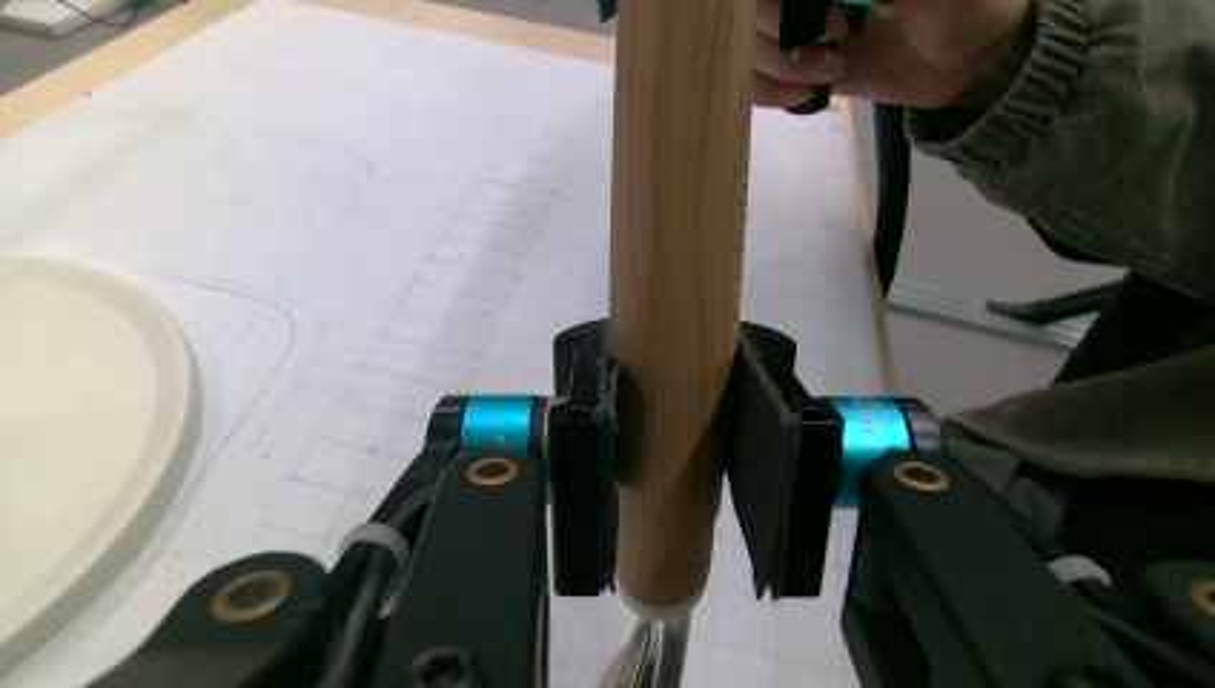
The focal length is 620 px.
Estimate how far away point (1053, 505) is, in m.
0.378
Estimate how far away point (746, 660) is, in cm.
21.4
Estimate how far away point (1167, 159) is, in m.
0.287
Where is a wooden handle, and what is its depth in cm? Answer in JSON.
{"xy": [686, 38], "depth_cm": 8.0}
